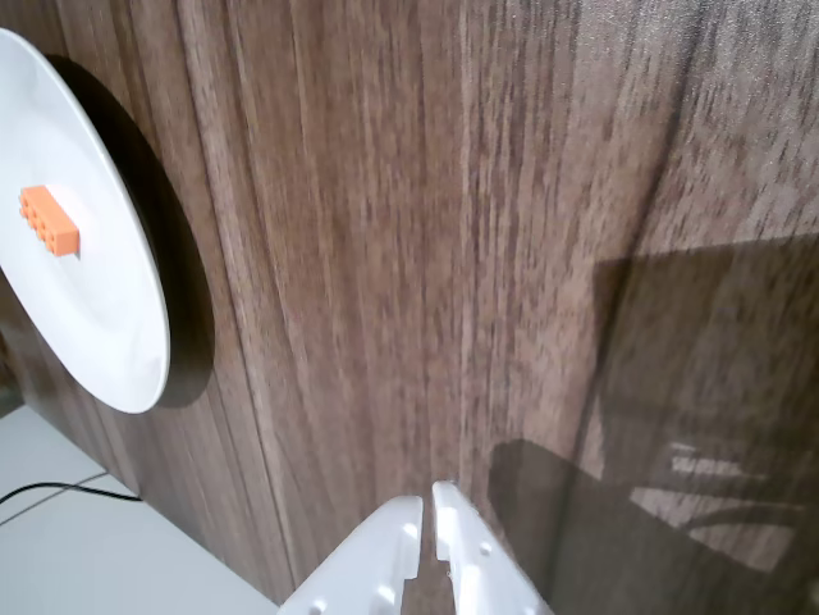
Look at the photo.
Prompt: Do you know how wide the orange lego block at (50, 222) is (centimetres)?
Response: Approx. 1.6 centimetres

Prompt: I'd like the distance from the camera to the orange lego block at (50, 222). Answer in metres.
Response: Approx. 0.213 metres

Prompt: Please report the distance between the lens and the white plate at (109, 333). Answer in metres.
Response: Approx. 0.237 metres

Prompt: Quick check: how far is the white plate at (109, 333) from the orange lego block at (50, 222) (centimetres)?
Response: Approx. 6.0 centimetres

